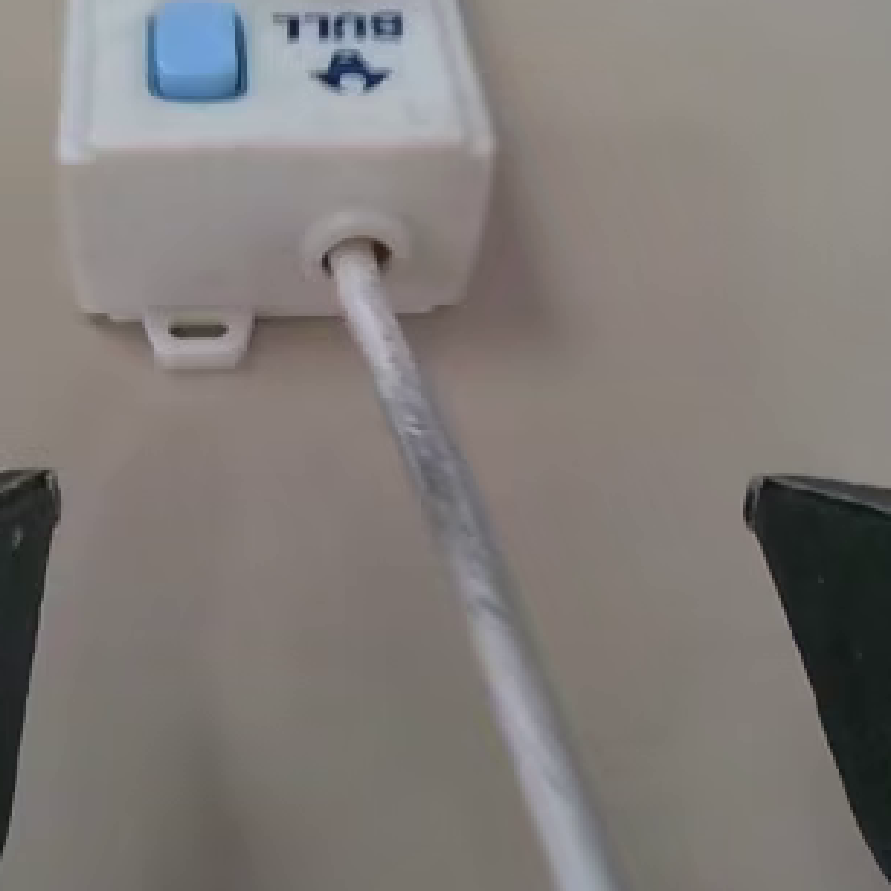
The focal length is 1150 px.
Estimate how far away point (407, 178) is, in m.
0.156
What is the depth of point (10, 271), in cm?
17.7
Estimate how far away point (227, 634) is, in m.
0.142
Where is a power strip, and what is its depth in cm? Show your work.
Pixel: (274, 108)
Endpoints: (68, 34), (462, 34)
Apparent size = 462 − 68 = 394 px
Real size ≈ 5.6 cm
Depth = focal length × real size / apparent size = 1150 × 5.6 / 394 = 16.3 cm
